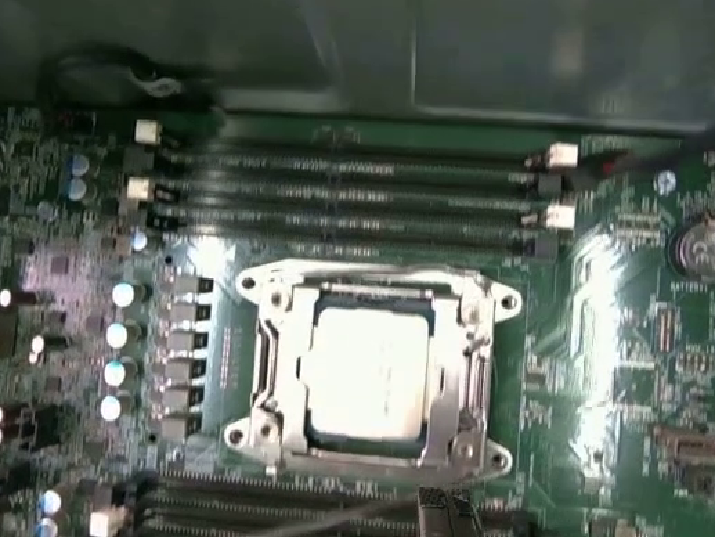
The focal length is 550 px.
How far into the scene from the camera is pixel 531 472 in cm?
19.1

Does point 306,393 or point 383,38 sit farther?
point 306,393

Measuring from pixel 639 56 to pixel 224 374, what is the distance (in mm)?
166

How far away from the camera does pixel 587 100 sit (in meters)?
0.17

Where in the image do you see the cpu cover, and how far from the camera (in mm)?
(275, 360), 196 mm

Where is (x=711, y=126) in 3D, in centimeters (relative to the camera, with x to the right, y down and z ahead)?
(12.1, -4.9, 18.3)

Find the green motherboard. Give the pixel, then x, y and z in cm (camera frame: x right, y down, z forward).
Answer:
[621, 334], at (9.2, 2.3, 19.0)

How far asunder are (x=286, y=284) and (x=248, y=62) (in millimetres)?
75

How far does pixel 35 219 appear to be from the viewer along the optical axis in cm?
21.3

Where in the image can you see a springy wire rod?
(285,532)

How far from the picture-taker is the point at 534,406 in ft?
0.63

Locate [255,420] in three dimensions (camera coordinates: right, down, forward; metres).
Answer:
(-0.036, 0.053, 0.196)

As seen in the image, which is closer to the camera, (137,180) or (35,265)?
(137,180)

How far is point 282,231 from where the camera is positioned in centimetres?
20.2

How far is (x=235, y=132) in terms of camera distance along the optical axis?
205 mm

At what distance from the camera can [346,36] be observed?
0.14 metres

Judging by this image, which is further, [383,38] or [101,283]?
[101,283]

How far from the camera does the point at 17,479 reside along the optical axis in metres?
0.20

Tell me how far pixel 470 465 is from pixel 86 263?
15.9 cm
